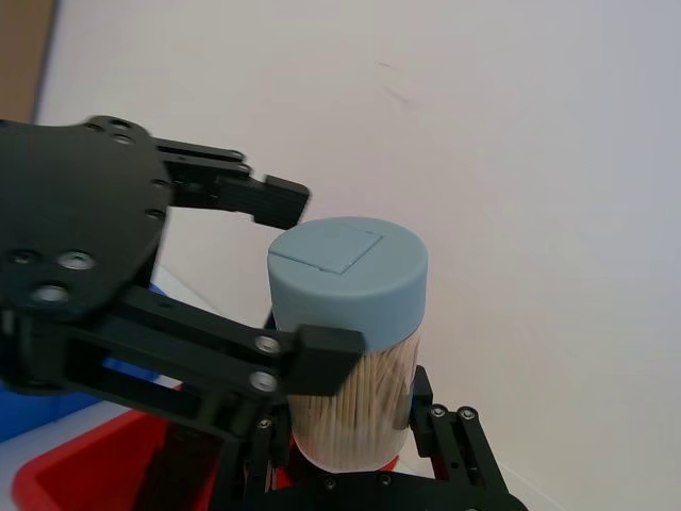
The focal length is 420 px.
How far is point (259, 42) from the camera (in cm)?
50.9
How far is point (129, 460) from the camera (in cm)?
29.4
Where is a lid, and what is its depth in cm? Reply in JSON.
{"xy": [348, 272], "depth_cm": 11.2}
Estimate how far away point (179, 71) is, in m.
0.570
